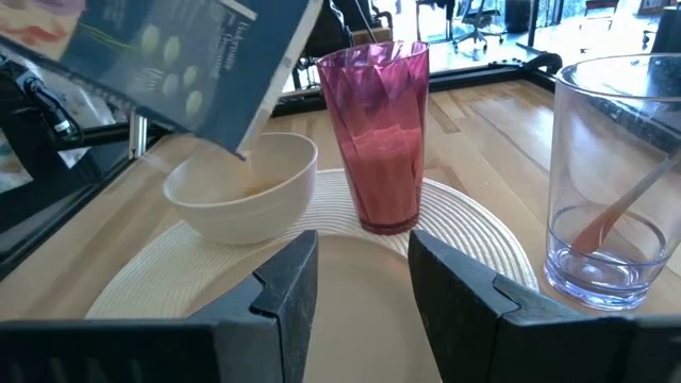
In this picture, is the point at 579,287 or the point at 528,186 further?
the point at 528,186

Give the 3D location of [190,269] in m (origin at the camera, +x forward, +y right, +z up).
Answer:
(0.325, -0.140, -0.074)

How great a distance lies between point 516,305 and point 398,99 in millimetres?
209

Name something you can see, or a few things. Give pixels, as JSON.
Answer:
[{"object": "bowl", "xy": [239, 192]}]

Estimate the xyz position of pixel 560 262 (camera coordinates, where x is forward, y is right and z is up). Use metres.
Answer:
(0.234, 0.150, -0.048)

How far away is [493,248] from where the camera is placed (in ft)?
0.94

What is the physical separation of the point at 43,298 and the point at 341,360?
298mm

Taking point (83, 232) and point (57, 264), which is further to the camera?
point (83, 232)

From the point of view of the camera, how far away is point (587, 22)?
10.173 ft

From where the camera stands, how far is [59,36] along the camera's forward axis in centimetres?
26.8

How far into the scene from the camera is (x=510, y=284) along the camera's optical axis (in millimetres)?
71

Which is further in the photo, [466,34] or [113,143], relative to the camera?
[466,34]

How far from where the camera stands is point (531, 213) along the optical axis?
0.32 meters

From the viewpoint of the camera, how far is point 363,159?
0.934ft

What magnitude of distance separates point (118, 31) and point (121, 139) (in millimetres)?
514

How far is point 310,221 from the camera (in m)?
0.36

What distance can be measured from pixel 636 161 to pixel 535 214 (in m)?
0.16

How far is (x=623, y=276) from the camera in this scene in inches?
8.23
